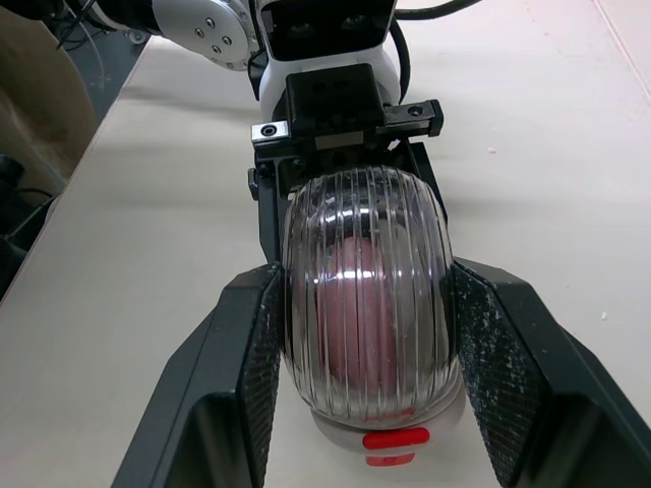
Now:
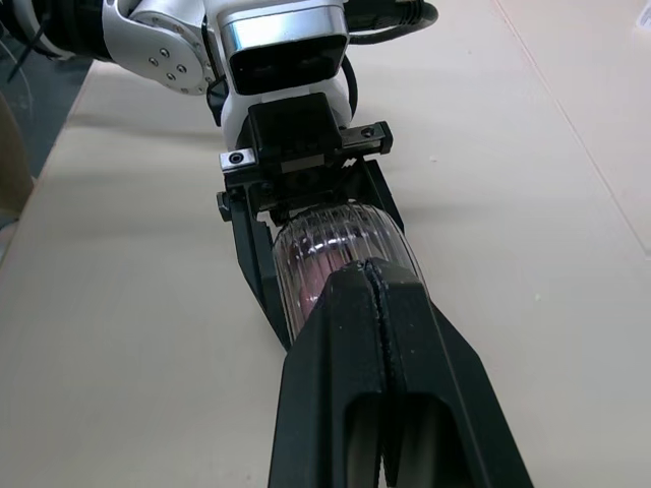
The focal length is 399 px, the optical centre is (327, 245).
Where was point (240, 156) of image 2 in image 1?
[273, 128]
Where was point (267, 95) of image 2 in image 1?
[306, 62]
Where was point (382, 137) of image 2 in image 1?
[432, 117]
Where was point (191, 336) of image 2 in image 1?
hidden
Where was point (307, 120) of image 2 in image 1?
[347, 94]
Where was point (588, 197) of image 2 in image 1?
out of view
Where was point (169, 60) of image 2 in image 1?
[214, 31]
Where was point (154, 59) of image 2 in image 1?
[200, 30]
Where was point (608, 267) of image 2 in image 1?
out of view
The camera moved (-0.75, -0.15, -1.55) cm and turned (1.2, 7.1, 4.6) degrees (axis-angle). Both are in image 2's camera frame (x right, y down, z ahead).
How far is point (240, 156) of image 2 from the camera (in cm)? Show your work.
Match in image 1: (273, 128)
Lens distortion: small
Without the rotation = (273, 128) rotated by (-1.2, -7.1, -4.6) degrees = (213, 141)
Shift in x = 213 - 240 = -27 px
Pixels from centre = 213 - 327 = -114 px
Depth = (focal length × move right - pixels from centre × move ahead) / shift = (399 × (-0.75) - (-114) × (-1.55)) / (-27) = (-299.25 - 176.7) / (-27) = -475.95 / (-27) = 17.6 cm
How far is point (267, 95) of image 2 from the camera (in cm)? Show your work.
Match in image 1: (306, 62)
Lens distortion: small
Without the rotation = (306, 62) rotated by (-1.2, -7.1, -4.6) degrees = (242, 73)
Shift in x = 242 - 267 = -25 px
Pixels from centre = 242 - 327 = -85 px
Depth = (focal length × move right - pixels from centre × move ahead) / shift = (399 × (-0.75) - (-85) × (-1.55)) / (-25) = (-299.25 - 131.75) / (-25) = -431 / (-25) = 17.2 cm
